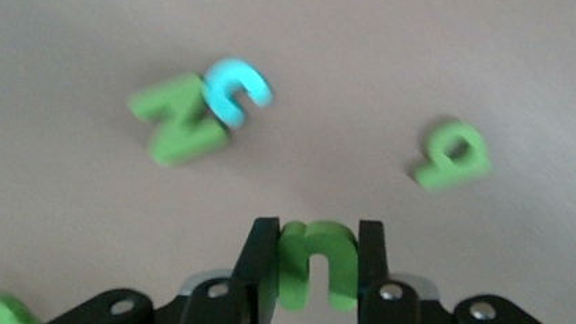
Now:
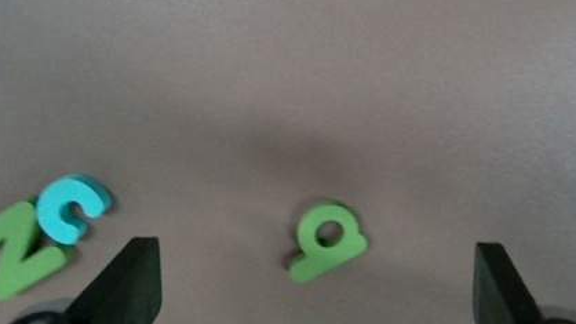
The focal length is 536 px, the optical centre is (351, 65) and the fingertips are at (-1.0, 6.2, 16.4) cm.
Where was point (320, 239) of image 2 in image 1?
[447, 154]
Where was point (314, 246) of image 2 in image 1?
[444, 159]
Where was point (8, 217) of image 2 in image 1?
[175, 84]
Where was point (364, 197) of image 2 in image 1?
[490, 125]
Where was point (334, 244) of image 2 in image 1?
[458, 161]
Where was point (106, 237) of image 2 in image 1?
[260, 126]
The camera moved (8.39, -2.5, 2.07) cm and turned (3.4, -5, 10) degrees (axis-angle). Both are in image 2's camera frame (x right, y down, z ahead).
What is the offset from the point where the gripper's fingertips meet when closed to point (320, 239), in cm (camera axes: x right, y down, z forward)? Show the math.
Match in image 1: (447, 154)
Lens distortion: small
Corrected for the turn = (447, 154) rotated by (-3.4, 5, -10) degrees = (515, 166)
Parallax in x = 515 - 320 = 195 px
Pixels from centre = 515 - 351 = 164 px
Depth = (focal length · move right - pixels from centre · move ahead) / parallax = (536 · 8.39 - 164 · 2.07) / 195 = (4497.04 - 339.48) / 195 = 4157.56 / 195 = 21.3 cm
Right of the camera = (x - centre x) · depth / focal length = (320 - 351) · 21.3 / 536 = -1.2 cm
Down from the camera = (y - centre y) · depth / focal length = (239 - 65) · 21.3 / 536 = 6.9 cm
From the fingertips = (right, down, depth) - fingertips = (-1.2, 6.9, 21.3) - (-1.0, 6.2, 16.4) = (-0.2, 0.7, 4.9) cm
Between the fingers? no
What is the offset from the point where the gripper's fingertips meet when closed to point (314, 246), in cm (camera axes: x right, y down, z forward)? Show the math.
Match in image 1: (444, 159)
Lens distortion: small
Corrected for the turn = (444, 159) rotated by (-3.4, 5, -10) degrees = (513, 172)
Parallax in x = 513 - 314 = 199 px
Pixels from centre = 513 - 351 = 162 px
Depth = (focal length · move right - pixels from centre · move ahead) / parallax = (536 · 8.39 - 162 · 2.07) / 199 = (4497.04 - 335.34) / 199 = 4161.7 / 199 = 20.9 cm
Right of the camera = (x - centre x) · depth / focal length = (314 - 351) · 20.9 / 536 = -1.4 cm
Down from the camera = (y - centre y) · depth / focal length = (246 - 65) · 20.9 / 536 = 7.1 cm
From the fingertips = (right, down, depth) - fingertips = (-1.4, 7.1, 20.9) - (-1.0, 6.2, 16.4) = (-0.4, 0.9, 4.5) cm
Between the fingers? no
